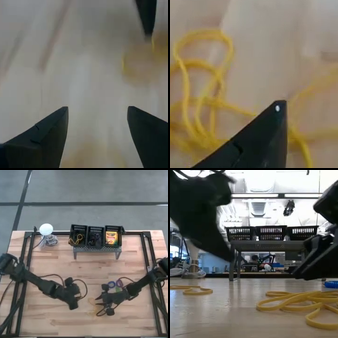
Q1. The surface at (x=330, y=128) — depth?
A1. 13.4cm

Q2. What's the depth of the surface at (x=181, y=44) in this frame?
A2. 17.1cm

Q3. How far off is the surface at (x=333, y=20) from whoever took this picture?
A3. 17.2cm

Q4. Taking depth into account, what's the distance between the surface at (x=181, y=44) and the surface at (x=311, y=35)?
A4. 6.8cm

